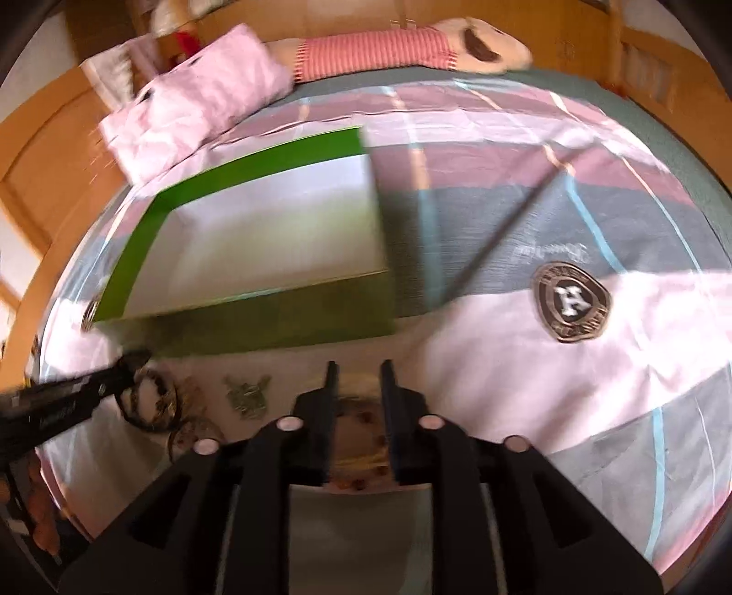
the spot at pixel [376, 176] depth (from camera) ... 32.2 cm
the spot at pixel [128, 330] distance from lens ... 17.9 cm
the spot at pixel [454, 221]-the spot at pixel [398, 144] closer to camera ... the spot at pixel [454, 221]
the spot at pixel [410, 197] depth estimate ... 29.0 cm
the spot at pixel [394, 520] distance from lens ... 13.4 cm
